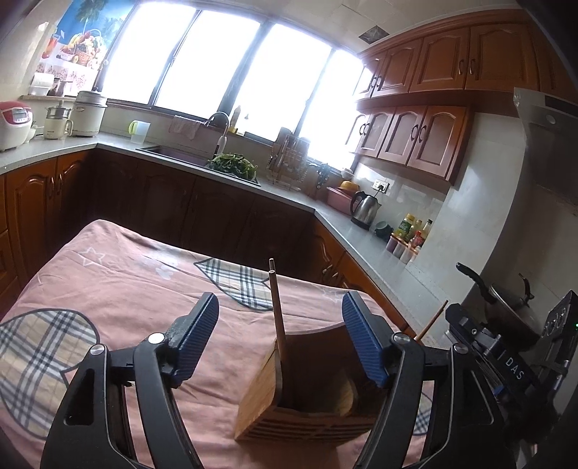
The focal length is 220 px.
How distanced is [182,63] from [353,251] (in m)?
2.015

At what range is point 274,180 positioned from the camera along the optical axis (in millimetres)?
1614

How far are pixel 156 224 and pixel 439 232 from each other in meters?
1.494

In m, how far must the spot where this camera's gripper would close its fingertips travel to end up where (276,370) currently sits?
0.073

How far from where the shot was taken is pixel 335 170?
193.9cm

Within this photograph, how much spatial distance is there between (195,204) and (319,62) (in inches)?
67.57

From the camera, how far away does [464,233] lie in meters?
0.674

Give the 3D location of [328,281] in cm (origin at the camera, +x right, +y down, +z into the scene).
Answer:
(22.9, 20.4, 98.0)

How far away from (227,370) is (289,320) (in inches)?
7.04

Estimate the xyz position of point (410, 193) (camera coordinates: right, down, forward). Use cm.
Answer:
(88.8, -28.9, 129.1)

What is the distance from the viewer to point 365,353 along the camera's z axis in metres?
0.087

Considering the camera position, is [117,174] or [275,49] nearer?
[117,174]

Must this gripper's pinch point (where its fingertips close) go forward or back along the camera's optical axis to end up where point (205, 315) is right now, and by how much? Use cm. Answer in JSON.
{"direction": "back", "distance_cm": 3.2}

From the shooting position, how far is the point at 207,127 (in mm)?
1482

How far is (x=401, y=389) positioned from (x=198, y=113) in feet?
6.711

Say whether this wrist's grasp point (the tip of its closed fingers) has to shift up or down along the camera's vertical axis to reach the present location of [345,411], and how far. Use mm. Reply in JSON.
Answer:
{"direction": "down", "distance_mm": 114}

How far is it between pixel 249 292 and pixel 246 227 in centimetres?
88.1

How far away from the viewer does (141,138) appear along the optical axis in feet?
4.100

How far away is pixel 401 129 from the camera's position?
1102 mm

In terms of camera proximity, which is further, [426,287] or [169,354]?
[426,287]

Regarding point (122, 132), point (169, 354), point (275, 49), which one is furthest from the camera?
point (275, 49)

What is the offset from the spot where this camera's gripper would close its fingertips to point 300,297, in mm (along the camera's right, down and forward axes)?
(53, 107, 378)

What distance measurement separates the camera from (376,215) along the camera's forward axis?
154.8 cm

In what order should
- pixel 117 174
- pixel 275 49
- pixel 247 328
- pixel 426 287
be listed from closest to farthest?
pixel 247 328, pixel 426 287, pixel 117 174, pixel 275 49

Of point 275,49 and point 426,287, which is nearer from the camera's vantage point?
point 426,287

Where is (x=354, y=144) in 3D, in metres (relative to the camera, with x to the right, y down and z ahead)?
(0.607, -0.733, 1.598)

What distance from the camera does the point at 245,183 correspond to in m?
1.233
